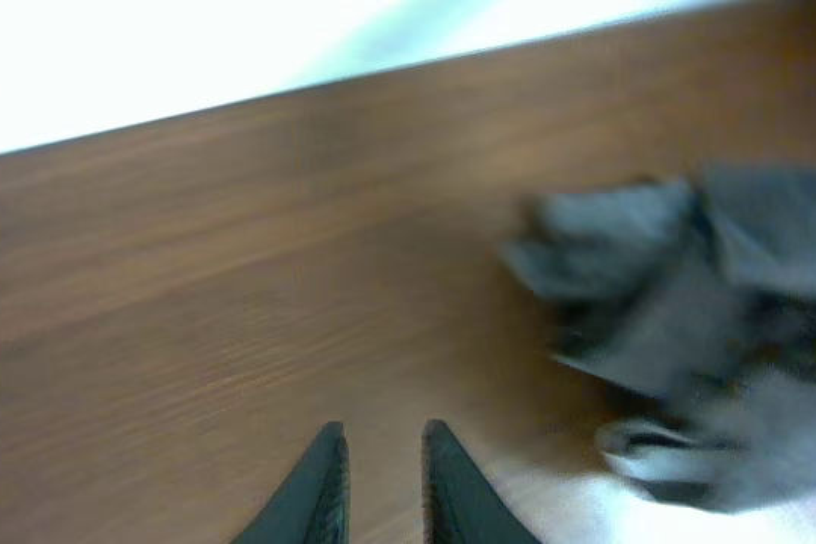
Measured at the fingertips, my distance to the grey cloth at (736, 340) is 412 millimeters.
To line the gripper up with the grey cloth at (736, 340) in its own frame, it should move 282 millimeters to the right and 150 millimeters down.
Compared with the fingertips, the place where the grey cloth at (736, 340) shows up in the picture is higher.
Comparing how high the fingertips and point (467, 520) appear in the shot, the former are higher.
